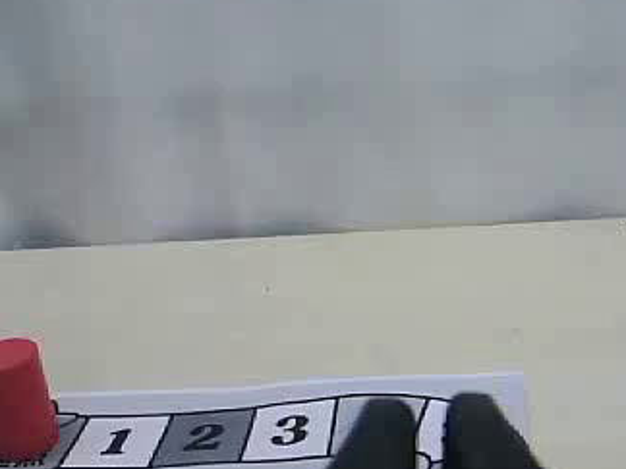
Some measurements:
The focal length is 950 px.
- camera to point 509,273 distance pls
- around 64.5 centimeters
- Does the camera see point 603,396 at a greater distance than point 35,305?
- nope
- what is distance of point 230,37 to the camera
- around 68.1 centimeters
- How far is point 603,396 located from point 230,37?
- around 36.0 centimeters
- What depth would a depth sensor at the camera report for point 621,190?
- around 70.5 centimeters
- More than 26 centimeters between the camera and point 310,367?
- yep
